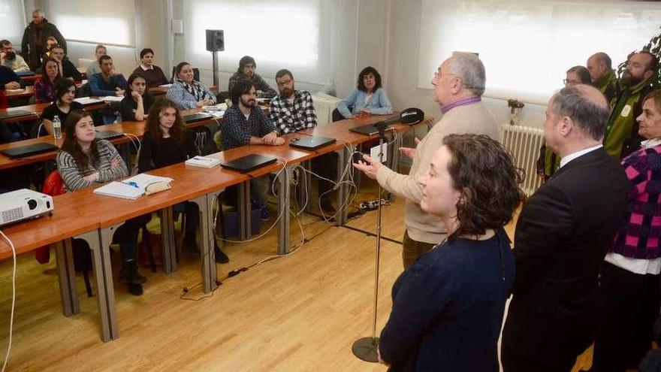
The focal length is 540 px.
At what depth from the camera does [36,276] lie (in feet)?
12.6

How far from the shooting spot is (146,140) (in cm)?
407

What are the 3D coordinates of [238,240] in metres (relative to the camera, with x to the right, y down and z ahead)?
(-0.78, 0.47, 4.56)

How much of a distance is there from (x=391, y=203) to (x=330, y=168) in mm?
751

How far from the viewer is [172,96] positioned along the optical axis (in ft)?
20.5

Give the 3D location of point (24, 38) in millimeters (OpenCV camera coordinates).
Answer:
(-5535, -2662, 9727)

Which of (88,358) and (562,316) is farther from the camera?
(88,358)

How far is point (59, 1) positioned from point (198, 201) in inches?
379

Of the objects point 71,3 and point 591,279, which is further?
point 71,3

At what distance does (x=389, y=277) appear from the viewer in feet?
13.2

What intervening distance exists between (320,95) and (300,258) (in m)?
3.29

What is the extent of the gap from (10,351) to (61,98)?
2747mm

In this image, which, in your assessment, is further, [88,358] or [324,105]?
[324,105]

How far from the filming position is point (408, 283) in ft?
4.34

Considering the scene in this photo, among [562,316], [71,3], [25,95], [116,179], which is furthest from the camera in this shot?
[71,3]

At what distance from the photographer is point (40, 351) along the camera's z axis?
118 inches

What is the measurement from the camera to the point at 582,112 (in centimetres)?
177

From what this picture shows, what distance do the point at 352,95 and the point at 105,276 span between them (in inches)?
155

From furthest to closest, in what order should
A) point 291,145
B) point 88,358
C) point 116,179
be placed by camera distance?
1. point 291,145
2. point 116,179
3. point 88,358

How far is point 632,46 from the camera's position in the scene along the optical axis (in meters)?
5.00

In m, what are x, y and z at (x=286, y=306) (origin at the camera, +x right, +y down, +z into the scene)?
(-0.29, 0.80, 3.56)

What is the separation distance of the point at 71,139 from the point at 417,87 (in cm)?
415

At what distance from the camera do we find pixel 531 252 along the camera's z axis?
1729mm
